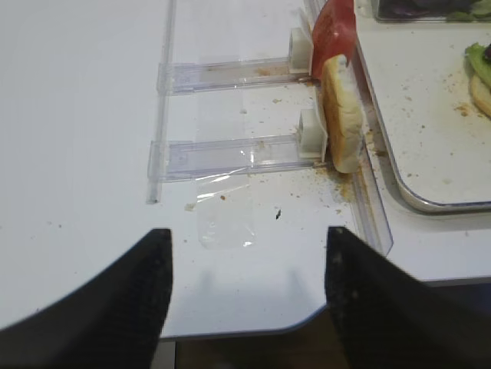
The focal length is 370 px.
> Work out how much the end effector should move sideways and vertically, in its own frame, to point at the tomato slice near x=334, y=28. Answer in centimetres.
right 7.7 centimetres and up 6.2 centimetres
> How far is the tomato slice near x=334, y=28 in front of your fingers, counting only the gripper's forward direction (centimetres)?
~24.2 centimetres
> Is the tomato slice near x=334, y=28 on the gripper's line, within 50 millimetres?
no
